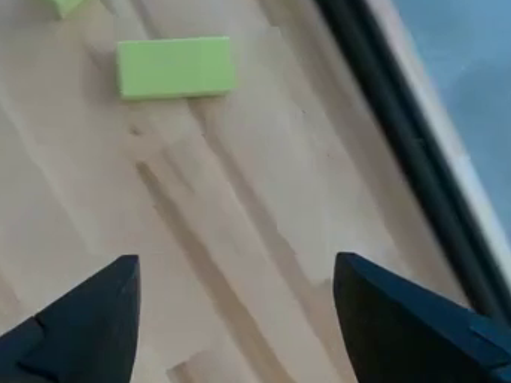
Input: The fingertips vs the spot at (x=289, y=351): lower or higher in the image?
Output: higher
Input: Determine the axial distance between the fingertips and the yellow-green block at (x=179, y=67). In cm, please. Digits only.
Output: 17.0
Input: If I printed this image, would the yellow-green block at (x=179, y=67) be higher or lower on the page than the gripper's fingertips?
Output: higher
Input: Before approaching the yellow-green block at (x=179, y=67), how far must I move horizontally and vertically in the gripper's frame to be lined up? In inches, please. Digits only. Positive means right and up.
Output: (-0.8, 1.1)
